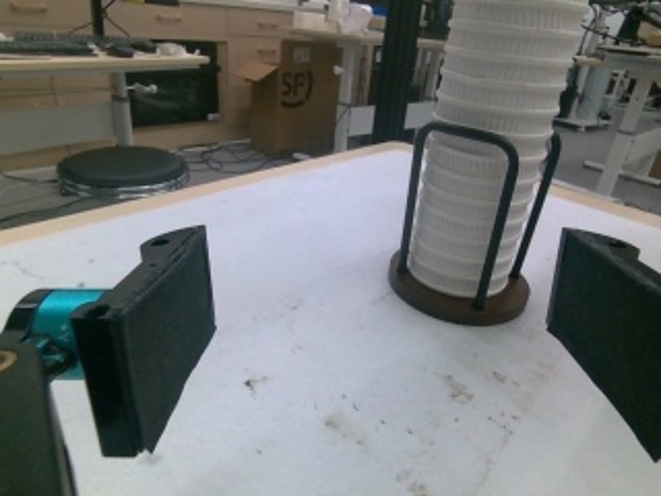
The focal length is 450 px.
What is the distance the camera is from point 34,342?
7.2cm

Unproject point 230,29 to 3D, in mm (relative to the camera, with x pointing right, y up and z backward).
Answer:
(-595, 1298, -2675)

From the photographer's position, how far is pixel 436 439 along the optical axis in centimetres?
22.1

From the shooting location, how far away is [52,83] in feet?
6.106

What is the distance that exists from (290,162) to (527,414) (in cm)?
252.2

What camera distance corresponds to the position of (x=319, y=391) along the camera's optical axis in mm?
244

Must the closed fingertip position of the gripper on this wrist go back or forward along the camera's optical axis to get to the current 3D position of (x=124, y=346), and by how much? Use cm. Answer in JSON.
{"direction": "back", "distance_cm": 4.7}

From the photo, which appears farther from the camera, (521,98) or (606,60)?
(606,60)

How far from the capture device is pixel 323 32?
2158 mm

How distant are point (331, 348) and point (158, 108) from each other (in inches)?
104.59

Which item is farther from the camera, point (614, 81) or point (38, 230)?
point (614, 81)

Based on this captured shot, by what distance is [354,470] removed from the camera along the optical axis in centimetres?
20.3

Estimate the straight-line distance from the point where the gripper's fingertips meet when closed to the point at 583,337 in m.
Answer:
0.047

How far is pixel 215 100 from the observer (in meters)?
2.804

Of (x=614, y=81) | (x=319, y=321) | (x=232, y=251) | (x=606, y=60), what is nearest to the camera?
(x=319, y=321)

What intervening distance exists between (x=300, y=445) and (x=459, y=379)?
10.3cm

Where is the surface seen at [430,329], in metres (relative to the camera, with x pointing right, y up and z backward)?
(0.067, -0.055, -0.299)

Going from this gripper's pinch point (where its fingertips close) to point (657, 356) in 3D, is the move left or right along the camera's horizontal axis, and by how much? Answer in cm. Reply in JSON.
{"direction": "right", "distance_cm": 3.9}

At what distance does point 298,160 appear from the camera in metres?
2.682

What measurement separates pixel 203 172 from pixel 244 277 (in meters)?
2.177

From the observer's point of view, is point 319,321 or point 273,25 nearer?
point 319,321

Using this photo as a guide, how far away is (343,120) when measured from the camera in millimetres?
2353

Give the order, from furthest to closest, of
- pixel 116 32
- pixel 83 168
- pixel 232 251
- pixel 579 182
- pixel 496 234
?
pixel 579 182, pixel 116 32, pixel 83 168, pixel 232 251, pixel 496 234

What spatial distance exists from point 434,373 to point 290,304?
0.108 meters

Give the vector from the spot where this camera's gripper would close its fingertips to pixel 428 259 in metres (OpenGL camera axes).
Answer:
(0.058, -0.001, -0.206)

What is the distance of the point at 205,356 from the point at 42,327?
0.195 metres

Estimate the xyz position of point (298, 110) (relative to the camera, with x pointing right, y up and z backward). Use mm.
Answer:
(-188, 812, -2658)
